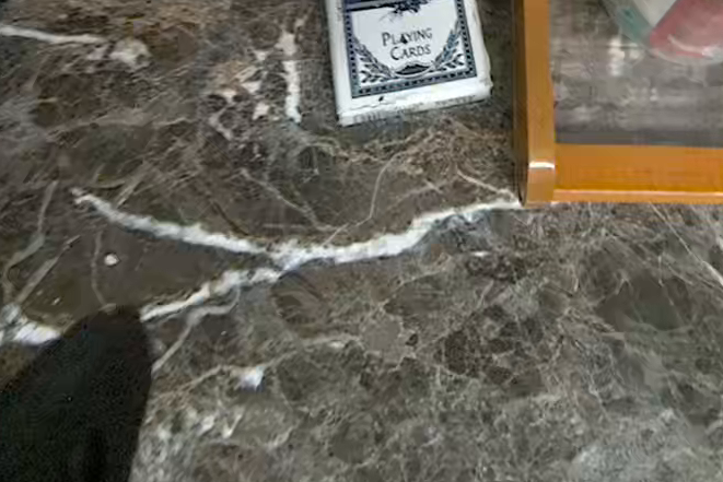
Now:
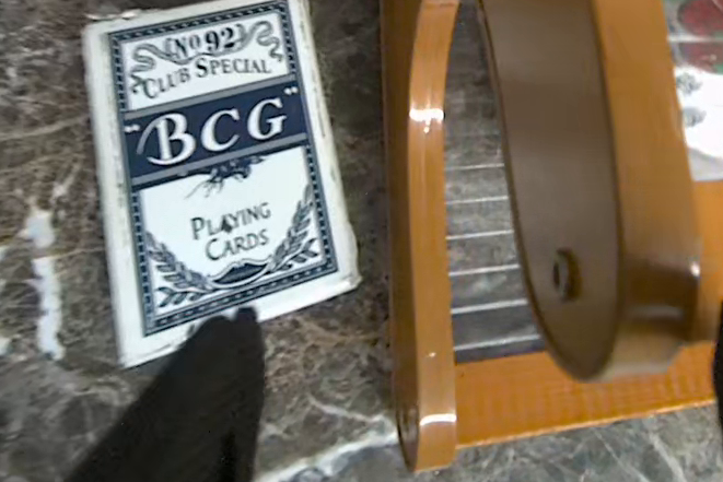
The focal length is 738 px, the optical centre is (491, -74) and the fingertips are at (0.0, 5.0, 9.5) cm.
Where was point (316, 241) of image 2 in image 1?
[462, 55]
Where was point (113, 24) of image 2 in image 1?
out of view
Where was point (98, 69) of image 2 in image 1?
out of view
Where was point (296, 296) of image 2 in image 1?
[449, 90]
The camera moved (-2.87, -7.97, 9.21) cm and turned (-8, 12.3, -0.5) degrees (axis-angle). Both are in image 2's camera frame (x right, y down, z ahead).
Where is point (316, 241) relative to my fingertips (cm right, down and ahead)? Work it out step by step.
In image 1: (462, 55)
Lens distortion: small
With the camera's turn undone = (462, 55) rotated by (8, -12.3, 0.5) degrees = (300, -48)
Disparity in y = -48 - 241 = -289 px
Pixels from centre = -48 - (-74) = 26 px
Depth = (focal length · move down - pixels from centre · move ahead) / disparity = (738 · (-7.97) - 26 · 9.21) / (-289) = (-5881.86 - 239.46) / (-289) = -6121.32 / (-289) = 21.2 cm
Right of the camera ≈ -5.0 cm
Down from the camera ≈ 8.5 cm
From the fingertips = (right, down, depth) - fingertips = (-5.0, 8.5, 21.2) - (0.0, 5.0, 9.5) = (-5.0, 3.5, 11.7) cm
Between the fingers? no
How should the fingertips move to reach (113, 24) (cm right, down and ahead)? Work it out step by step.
In image 1: out of view, so can't triangulate
Estimated depth ≈ 22.2 cm
Right of the camera ≈ -11.4 cm
Down from the camera ≈ 2.8 cm
From the fingertips = (right, down, depth) - fingertips = (-11.4, 2.8, 22.2) - (0.0, 5.0, 9.5) = (-11.4, -2.2, 12.7) cm
Between the fingers? no
